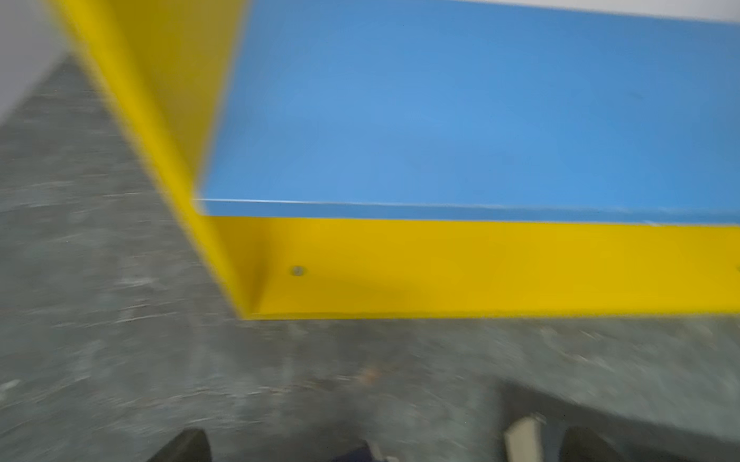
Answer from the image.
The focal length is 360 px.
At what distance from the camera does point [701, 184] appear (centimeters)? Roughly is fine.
20 centimeters.
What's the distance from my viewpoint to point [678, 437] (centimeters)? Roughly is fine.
26 centimeters.
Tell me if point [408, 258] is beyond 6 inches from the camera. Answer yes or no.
Yes.
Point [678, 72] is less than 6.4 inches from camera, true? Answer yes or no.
No.
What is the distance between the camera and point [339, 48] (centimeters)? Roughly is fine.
25 centimeters.
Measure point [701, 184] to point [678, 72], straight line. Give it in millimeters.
112 millimeters.
